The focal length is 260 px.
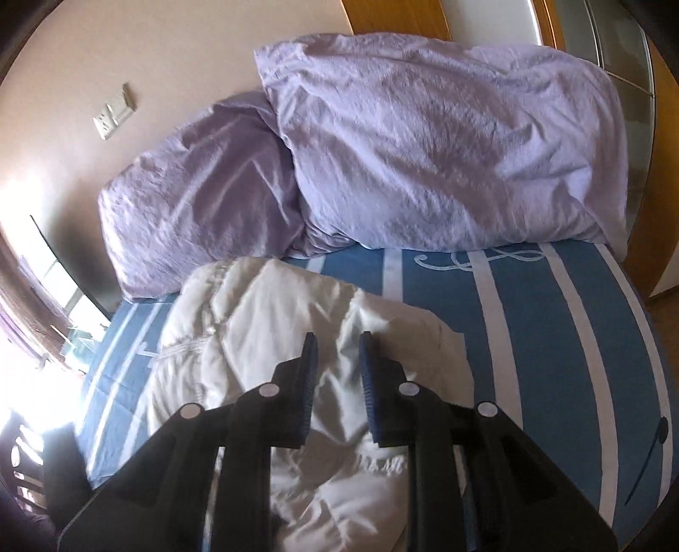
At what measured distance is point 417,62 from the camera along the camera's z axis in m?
0.24

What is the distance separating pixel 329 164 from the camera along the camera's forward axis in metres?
0.33

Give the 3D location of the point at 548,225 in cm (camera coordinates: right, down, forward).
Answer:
(31.0, -7.8, 29.0)

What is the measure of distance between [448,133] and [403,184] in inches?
3.53

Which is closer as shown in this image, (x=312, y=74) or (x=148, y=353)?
(x=312, y=74)

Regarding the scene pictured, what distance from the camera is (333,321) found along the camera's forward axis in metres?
0.13

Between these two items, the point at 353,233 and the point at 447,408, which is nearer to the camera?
the point at 447,408

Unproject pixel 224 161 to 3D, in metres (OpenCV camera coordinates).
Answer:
(-0.190, -0.194, 0.377)

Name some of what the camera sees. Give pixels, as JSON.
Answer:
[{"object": "beige wall", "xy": [170, 51]}]

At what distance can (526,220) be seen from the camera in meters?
0.30

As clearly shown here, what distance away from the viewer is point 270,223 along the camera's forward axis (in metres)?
0.43

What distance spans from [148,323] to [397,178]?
580 mm

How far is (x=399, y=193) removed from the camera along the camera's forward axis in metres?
0.32

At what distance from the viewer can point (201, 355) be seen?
0.548 feet

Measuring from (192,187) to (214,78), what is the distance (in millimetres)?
228

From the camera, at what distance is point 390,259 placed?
1.319 feet

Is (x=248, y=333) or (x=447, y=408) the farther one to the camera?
(x=248, y=333)

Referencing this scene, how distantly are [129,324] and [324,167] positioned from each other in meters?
0.60
